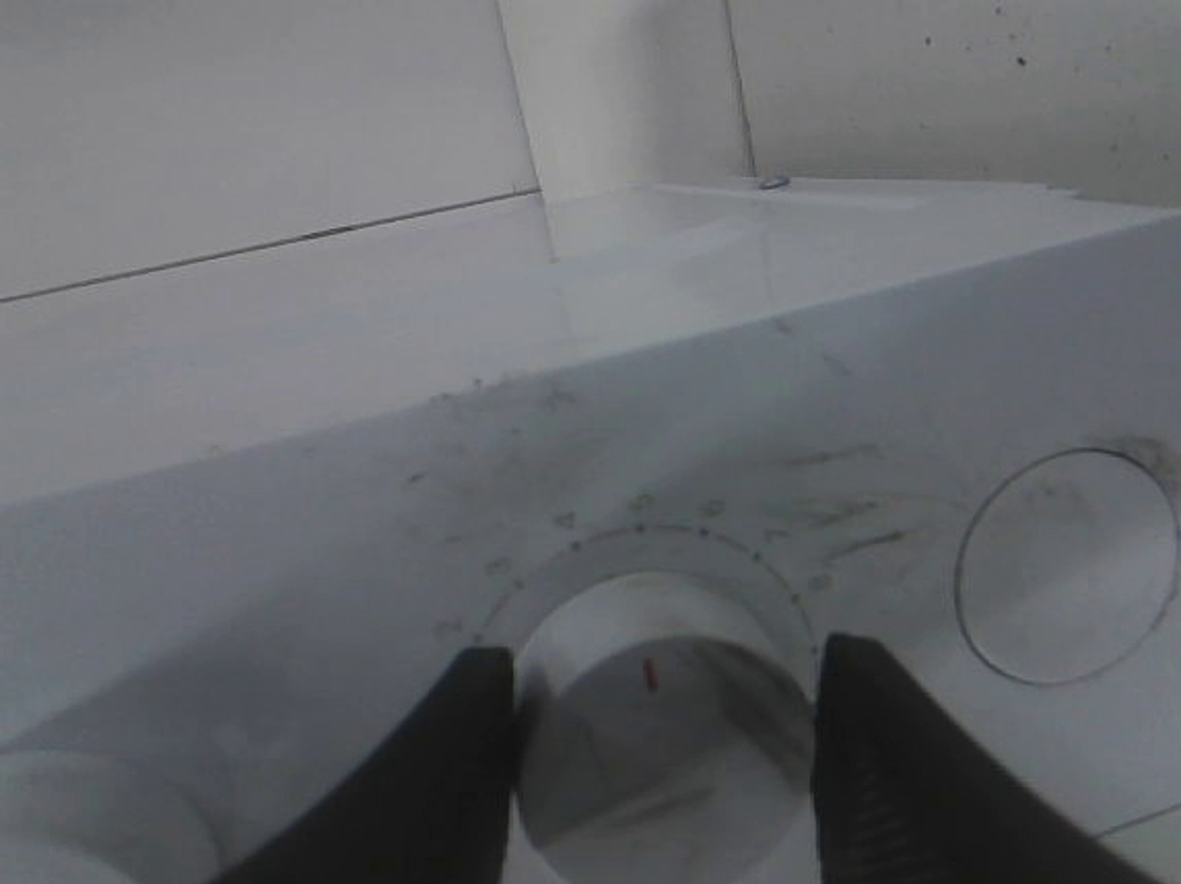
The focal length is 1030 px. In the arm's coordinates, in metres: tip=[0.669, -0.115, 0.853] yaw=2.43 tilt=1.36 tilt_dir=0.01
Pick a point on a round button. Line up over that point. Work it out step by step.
Round button: pixel (1068, 555)
Where the gripper would land: (661, 722)
Gap right in the picture ≈ -0.010 m (as if seen from straight overhead; perspective puts the point's pixel right of the landing spot)
Gap up in the picture ≈ -0.013 m (as if seen from straight overhead; perspective puts the point's pixel above the landing spot)
Picture right, in the arm's axes = (cos(yaw), sin(yaw)) = (cos(2.43), sin(2.43)) = (-0.757, 0.653)
Picture up, in the arm's axes = (-sin(yaw), cos(yaw)) = (-0.653, -0.757)
Move = gap right × picture right + gap up × picture up = -0.010 × (-0.757, 0.653) + (-0.013) × (-0.653, -0.757) = (0.016, 0.003) m
Goal = tip + move = (0.669, -0.115) + (0.016, 0.003) = (0.685, -0.112) m
Length of the move = √(0.016² + 0.003²) = 0.016 m
Already lined up (within 0.02 m)? 0.016 < 0.02, so yes
